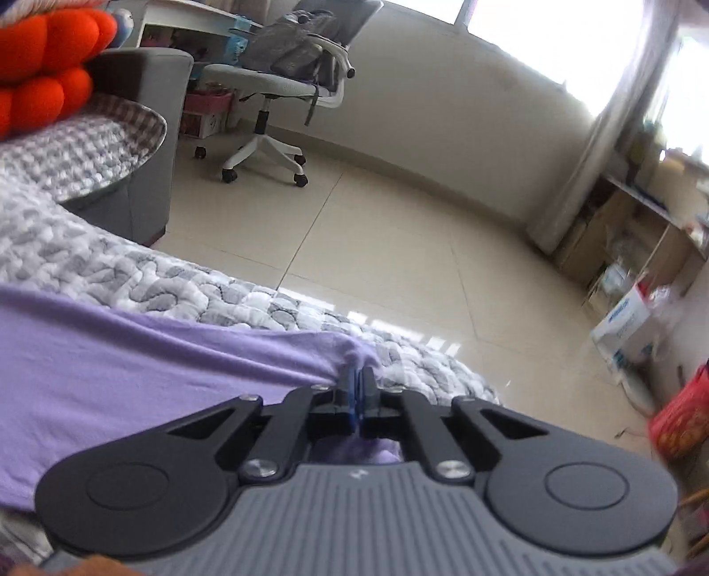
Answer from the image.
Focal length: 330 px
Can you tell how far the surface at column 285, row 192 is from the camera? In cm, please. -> Approx. 133.7 cm
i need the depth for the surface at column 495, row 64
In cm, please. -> Approx. 148.6 cm
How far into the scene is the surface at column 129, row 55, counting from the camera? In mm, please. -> Approx. 432 mm
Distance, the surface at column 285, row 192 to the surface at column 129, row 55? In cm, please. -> Approx. 92.7 cm
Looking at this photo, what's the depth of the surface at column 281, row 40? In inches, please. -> Approx. 41.9 in
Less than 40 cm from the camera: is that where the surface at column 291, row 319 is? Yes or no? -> Yes
